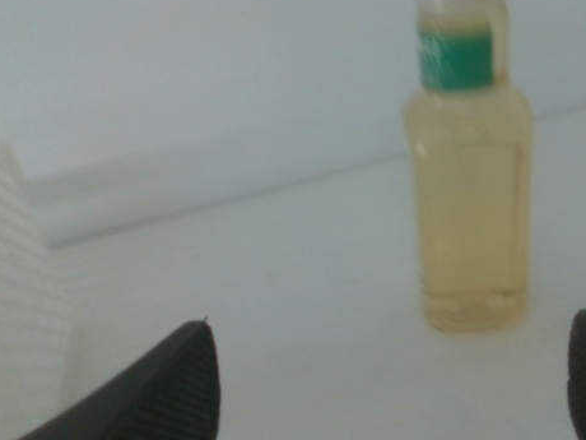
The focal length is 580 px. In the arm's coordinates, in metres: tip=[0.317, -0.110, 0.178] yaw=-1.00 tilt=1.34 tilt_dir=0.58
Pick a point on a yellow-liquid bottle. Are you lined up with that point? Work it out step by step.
Yellow-liquid bottle: at (468, 199)
Where the gripper would land if it went straight down: below the picture
Offset right in the picture ≈ 0.039 m
Offset up in the picture ≈ 0.155 m
Picture right, in the arm's axes = (cos(yaw), sin(yaw)) = (cos(-1.00), sin(-1.00)) = (0.540, -0.841)
Picture up, in the arm's axes = (-sin(yaw), cos(yaw)) = (0.841, 0.540)
Move = offset right * picture right + offset up * picture up = 0.039 * (0.540, -0.841) + 0.155 * (0.841, 0.540) = (0.151, 0.051) m
Goal = tip + move = (0.317, -0.110) + (0.151, 0.051) = (0.468, -0.059) m
Length of the move = sqrt(0.151^2 + 0.051^2) = 0.159 m
Lined up (within 0.02 m)? 0.159 >= 0.02, so no
